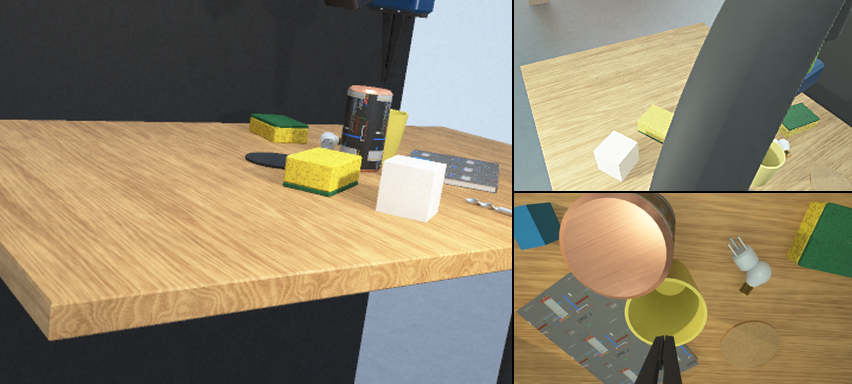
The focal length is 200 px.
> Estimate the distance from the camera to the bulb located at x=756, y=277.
approx. 23.1 cm
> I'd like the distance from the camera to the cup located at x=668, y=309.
approx. 24.0 cm
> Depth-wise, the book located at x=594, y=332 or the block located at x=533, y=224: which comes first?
the block
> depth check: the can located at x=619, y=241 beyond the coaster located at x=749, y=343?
no
